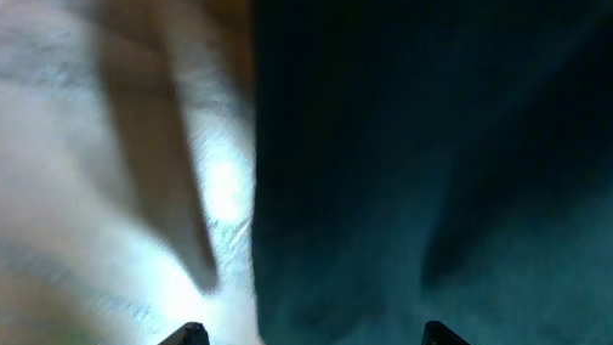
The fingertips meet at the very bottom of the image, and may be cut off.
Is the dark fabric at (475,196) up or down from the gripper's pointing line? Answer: up
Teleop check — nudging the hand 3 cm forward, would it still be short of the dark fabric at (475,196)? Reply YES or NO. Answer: NO
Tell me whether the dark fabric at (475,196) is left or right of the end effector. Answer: right
